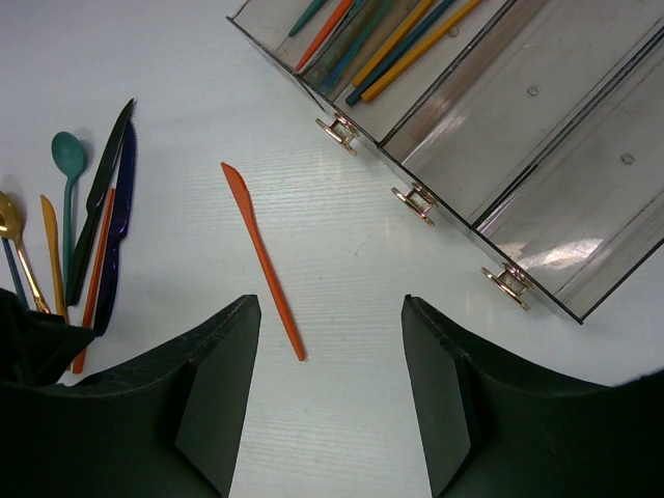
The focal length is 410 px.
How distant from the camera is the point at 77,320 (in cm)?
40.9

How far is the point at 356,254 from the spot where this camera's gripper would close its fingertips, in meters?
0.180

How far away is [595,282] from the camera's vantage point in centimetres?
27.6

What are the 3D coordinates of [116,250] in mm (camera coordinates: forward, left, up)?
(397, 207, -3)

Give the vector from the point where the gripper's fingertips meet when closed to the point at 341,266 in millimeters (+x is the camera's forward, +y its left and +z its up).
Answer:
(181, -11, 6)

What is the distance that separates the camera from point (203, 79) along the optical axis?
0.384m

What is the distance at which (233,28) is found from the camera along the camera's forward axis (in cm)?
37.8

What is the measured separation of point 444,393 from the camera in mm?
92

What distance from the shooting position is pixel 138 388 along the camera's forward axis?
0.214 ft

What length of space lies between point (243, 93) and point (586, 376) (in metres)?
0.352

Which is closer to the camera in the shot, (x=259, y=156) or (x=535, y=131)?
(x=535, y=131)

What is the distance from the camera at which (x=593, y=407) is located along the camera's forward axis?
0.043 meters

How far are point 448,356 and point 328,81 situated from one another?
29.9 cm

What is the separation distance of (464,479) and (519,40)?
1.047ft

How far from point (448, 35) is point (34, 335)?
39.9 cm

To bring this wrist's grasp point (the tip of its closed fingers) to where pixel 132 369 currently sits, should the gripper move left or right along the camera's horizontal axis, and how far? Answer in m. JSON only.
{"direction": "left", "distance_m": 0.039}

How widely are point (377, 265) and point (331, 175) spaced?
83mm

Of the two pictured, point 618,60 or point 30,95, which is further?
point 30,95

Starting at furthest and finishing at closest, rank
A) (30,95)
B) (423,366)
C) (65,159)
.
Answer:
(30,95) > (65,159) > (423,366)

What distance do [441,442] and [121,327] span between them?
37.3cm

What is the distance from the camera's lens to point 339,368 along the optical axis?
0.324 m

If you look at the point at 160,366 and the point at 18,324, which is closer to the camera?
the point at 160,366

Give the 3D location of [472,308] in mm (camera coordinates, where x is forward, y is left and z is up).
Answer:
(298, -105, -45)

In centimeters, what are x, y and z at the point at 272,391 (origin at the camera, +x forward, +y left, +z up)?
(34.0, 4.7, -12.0)

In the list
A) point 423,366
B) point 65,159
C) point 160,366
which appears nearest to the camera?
point 160,366

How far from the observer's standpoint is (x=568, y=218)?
28.3 cm

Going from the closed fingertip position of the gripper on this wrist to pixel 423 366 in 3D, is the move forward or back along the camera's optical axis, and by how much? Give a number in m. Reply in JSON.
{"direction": "back", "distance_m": 0.037}
